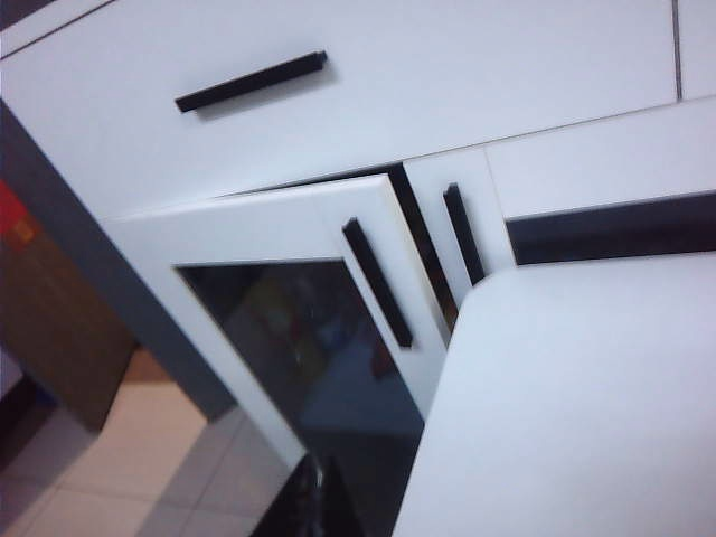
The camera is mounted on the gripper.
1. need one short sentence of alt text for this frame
A tilted, slightly blurry view of white furniture with black bar handles and a dark-glass door standing ajar.
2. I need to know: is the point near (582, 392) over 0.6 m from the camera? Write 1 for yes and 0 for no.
0
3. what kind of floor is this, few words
light-coloured tiles
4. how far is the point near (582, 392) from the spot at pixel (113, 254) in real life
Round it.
1.16 m.
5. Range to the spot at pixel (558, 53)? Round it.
0.33 m.
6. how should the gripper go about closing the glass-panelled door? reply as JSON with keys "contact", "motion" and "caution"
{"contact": "white frame near the free edge, not the glass", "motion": "push gently along the hinge arc until it sits flush", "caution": "keep clear of the white panel in front and don't slam it"}
